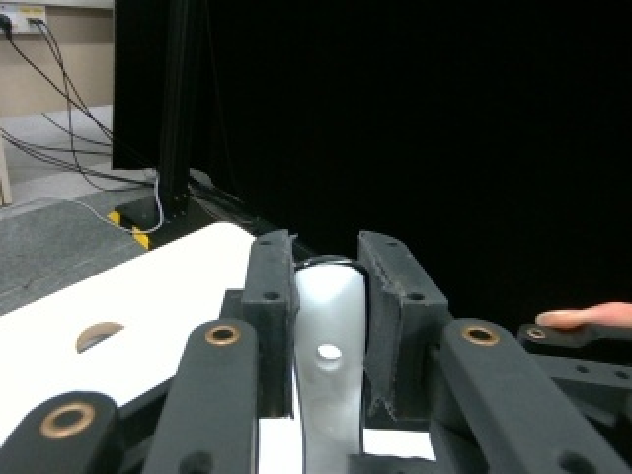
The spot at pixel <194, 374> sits 6.0 cm from the camera.
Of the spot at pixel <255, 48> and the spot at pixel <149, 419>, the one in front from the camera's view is the spot at pixel <149, 419>.
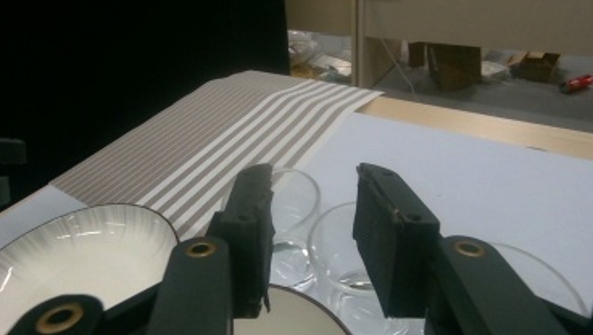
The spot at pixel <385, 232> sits 8.0 cm from the camera.
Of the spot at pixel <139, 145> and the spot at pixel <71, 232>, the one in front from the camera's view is the spot at pixel <71, 232>.
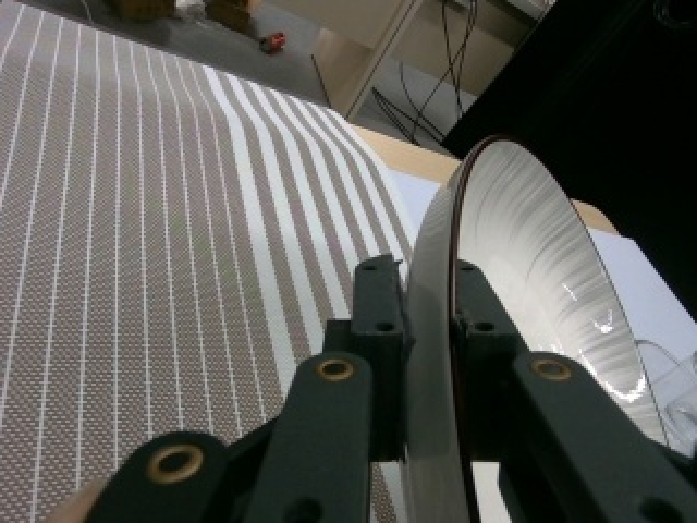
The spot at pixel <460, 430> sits 6.9 cm from the camera.
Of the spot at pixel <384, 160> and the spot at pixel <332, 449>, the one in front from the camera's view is the spot at pixel <332, 449>.
